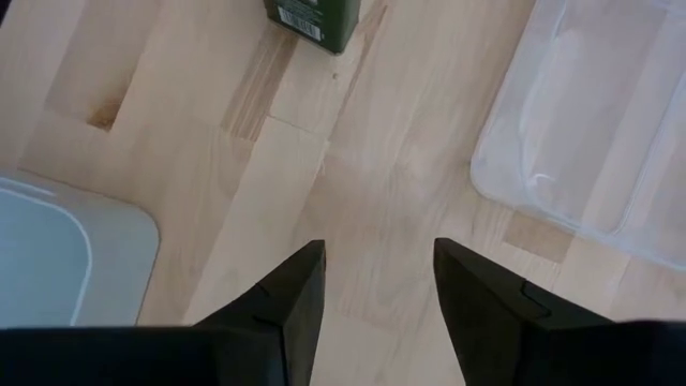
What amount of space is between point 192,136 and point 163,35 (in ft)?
0.232

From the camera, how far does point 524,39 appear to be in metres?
0.245

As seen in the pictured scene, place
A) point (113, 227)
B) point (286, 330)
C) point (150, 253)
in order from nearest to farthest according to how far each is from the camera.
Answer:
point (286, 330), point (113, 227), point (150, 253)

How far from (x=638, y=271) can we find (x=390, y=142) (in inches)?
8.14

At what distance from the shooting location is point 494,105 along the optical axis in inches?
9.65

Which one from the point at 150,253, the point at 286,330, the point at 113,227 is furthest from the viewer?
the point at 150,253

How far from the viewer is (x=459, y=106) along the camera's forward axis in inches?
9.60

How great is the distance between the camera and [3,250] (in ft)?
0.747

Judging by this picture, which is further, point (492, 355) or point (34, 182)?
point (34, 182)

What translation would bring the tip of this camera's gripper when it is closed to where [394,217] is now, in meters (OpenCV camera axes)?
(0.025, -0.002, 0.133)

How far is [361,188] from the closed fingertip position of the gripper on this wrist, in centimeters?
13.4

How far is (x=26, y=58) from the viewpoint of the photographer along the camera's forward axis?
0.228 m

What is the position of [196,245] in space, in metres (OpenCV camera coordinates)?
(-0.101, 0.035, 0.236)

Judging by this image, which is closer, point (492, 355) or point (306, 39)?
point (492, 355)

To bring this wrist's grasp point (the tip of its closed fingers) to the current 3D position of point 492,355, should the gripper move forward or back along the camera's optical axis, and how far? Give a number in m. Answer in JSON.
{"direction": "back", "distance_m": 0.039}

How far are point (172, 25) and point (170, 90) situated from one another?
0.145ft

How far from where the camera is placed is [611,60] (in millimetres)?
249

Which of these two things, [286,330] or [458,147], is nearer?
[286,330]

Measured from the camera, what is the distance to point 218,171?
0.236 meters

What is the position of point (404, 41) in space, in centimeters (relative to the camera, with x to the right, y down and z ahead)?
(4.2, -10.7, 24.1)

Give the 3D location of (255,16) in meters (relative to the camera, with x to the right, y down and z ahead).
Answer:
(-0.061, -0.121, 0.235)

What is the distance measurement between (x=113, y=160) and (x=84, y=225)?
0.093m

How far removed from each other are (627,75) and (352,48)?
7.95 inches

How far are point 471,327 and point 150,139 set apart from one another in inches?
9.13

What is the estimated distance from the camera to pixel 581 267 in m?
0.250

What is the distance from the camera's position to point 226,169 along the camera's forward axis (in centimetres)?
23.6

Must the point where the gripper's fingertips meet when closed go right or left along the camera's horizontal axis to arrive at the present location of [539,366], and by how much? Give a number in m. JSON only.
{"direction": "right", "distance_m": 0.021}
